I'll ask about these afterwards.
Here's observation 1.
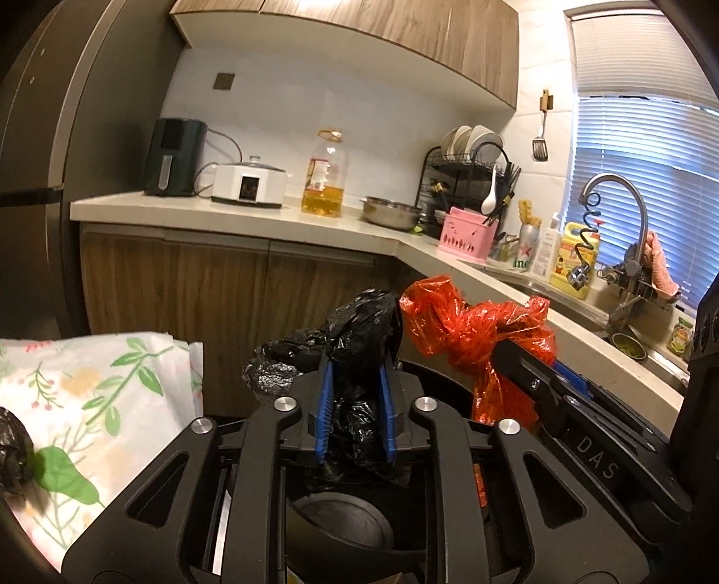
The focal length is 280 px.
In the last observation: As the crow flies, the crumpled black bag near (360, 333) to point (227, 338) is 715 mm.
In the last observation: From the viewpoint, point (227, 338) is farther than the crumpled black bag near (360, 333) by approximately 598 mm.
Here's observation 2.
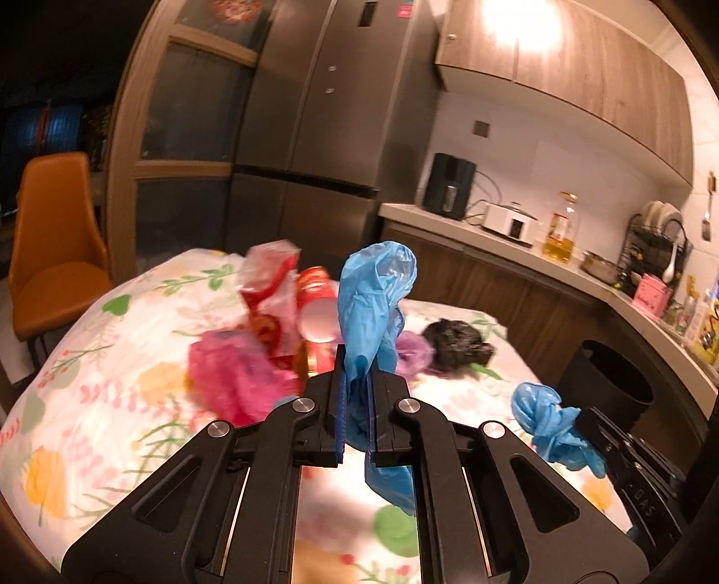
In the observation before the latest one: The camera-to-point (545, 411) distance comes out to 81 mm.
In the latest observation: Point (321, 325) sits 270 mm from the camera.
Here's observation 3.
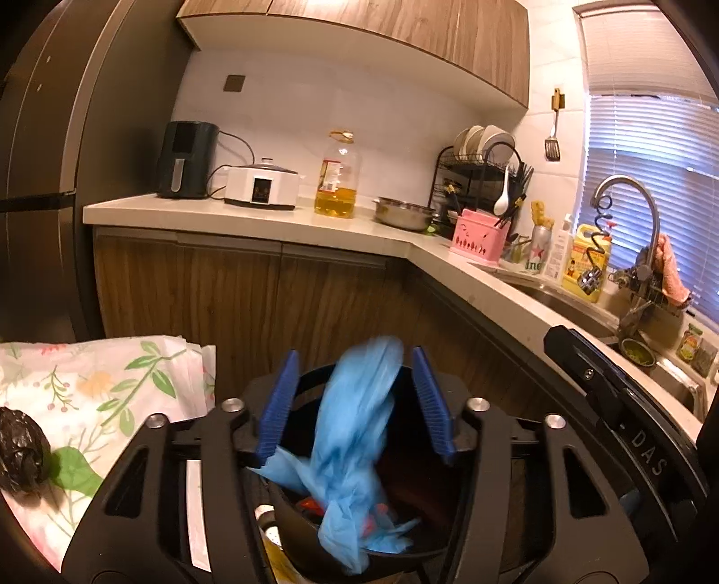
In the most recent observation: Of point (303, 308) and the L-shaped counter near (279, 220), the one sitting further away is point (303, 308).
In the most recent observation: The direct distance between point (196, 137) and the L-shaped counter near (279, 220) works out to 566 mm.
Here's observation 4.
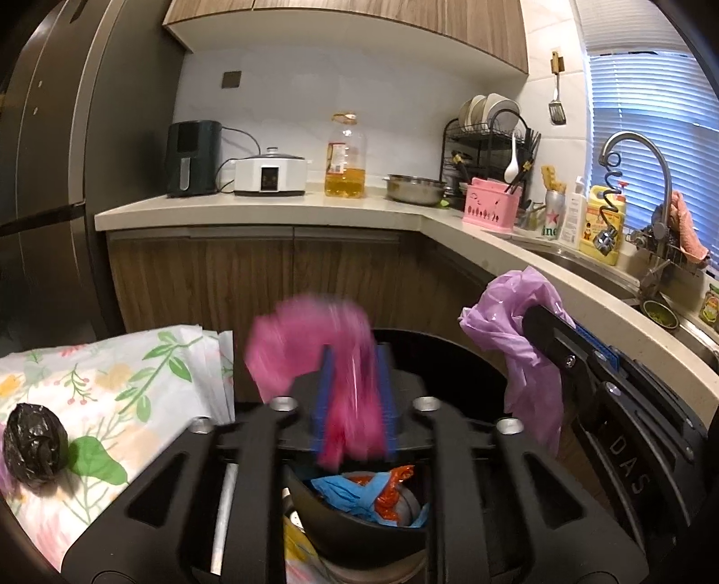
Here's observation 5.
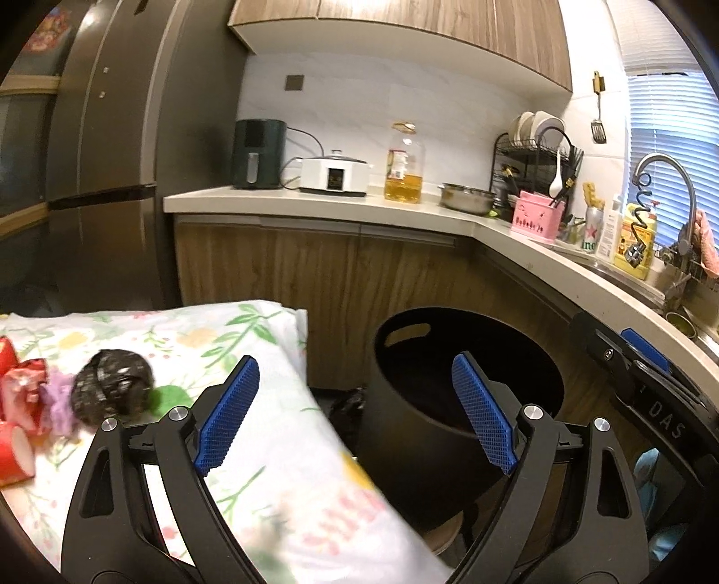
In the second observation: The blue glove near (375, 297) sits 117 mm from the camera.
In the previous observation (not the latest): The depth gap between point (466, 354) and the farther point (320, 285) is 479 mm.
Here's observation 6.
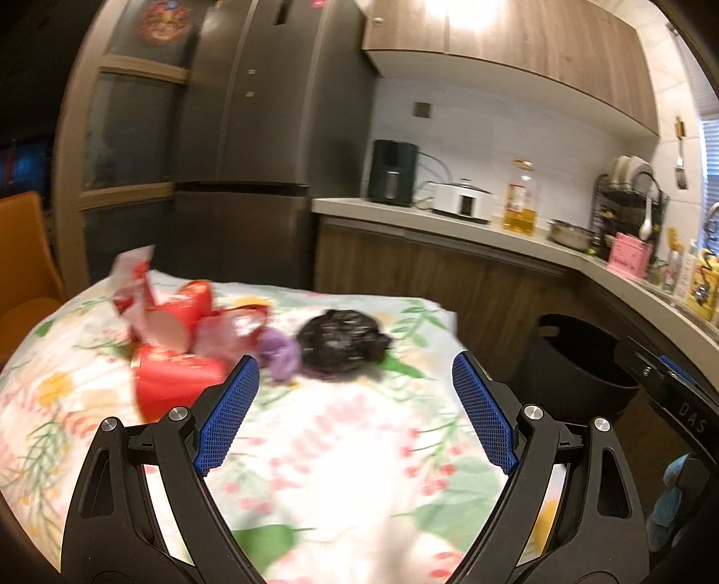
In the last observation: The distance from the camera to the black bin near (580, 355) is 376 mm.
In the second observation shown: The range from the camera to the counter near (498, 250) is 864 mm.
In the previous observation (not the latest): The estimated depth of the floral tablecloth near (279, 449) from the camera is 212 mm.
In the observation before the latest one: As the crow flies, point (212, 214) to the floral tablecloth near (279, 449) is 728 mm.
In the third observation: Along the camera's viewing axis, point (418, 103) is 1103 mm out.
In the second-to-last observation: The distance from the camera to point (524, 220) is 710 mm.
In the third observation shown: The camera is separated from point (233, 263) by 656 mm.
